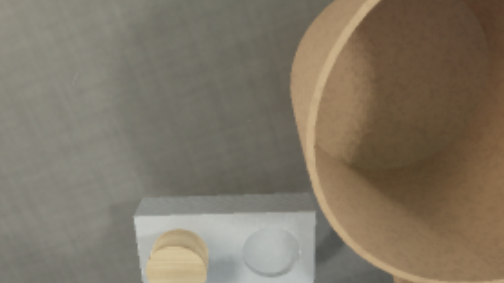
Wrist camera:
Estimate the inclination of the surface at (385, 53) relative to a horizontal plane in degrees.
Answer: approx. 0°
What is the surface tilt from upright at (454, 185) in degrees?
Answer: approx. 5°
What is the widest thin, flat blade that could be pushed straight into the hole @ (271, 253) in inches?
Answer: approx. 1.1 inches
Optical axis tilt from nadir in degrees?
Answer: approx. 18°
